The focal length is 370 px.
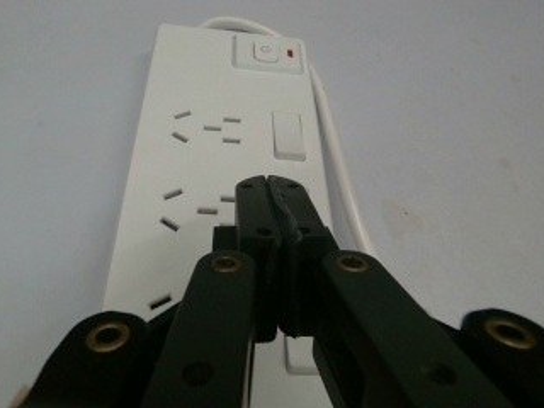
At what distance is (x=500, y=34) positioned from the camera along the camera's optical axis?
0.304 metres

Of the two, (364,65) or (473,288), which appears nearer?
(473,288)

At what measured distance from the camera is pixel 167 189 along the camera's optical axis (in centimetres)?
14.8

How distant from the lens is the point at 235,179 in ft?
0.514

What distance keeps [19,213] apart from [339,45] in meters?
0.221

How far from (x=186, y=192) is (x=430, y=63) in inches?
8.22

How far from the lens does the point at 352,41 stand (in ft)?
0.866

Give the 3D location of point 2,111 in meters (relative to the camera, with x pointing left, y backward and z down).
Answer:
(0.142, -0.182, -0.049)

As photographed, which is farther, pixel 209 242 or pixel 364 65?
pixel 364 65

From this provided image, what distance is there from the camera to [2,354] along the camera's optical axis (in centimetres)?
12.7

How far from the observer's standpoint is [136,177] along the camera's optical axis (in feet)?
0.487

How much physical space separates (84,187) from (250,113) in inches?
3.43

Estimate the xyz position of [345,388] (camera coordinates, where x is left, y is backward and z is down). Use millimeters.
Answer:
(-13, -69, 34)

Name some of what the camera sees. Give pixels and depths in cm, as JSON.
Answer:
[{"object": "power strip", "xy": [221, 170], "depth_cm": 15.7}]

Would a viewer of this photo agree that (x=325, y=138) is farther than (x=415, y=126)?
No

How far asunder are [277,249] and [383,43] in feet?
0.784

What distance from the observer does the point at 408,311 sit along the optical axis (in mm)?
63

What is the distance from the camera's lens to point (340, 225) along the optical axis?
0.598 ft
